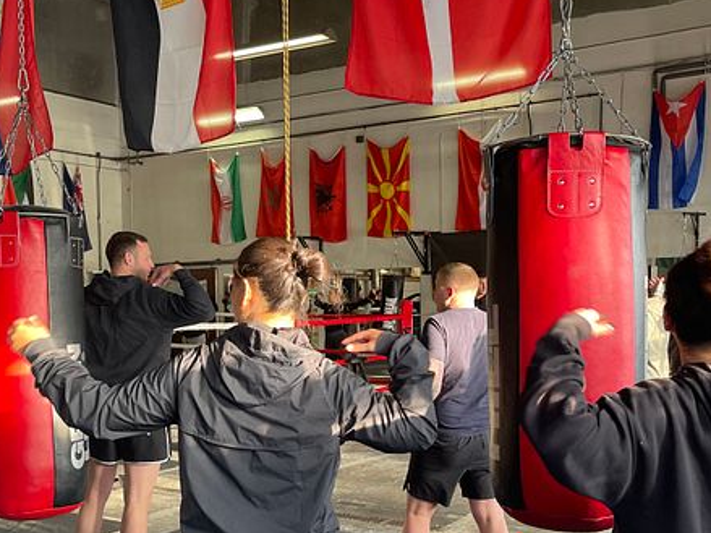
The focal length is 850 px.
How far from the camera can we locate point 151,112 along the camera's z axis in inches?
181

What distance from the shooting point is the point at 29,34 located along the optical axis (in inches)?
189

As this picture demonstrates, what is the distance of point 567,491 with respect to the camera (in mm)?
1857

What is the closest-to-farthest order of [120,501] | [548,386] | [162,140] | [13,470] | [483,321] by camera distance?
[548,386] → [13,470] → [483,321] → [162,140] → [120,501]

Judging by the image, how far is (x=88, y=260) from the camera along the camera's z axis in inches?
576

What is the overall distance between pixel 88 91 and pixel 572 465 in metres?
15.0

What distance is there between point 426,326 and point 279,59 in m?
11.6

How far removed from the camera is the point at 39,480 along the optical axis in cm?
260

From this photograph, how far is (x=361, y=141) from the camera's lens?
44.0 feet

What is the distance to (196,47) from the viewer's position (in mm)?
4586

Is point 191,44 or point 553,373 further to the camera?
point 191,44

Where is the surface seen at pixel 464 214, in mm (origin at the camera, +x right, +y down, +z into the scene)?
(1544, -736, 11978)

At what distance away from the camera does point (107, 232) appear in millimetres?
15864

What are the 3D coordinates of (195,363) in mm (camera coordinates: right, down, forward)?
(-367, 223, 1959)

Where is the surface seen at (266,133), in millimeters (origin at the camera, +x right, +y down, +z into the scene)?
(-1509, -2258, 14465)

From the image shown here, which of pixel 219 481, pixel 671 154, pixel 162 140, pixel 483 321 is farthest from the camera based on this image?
pixel 671 154

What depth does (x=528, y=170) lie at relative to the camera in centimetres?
191

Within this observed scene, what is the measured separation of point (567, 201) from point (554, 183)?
49 mm

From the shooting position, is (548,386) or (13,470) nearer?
(548,386)

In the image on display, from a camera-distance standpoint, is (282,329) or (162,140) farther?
(162,140)

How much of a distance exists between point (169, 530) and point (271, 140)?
10.2 meters

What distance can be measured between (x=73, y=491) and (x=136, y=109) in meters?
2.48

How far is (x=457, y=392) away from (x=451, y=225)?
359 inches
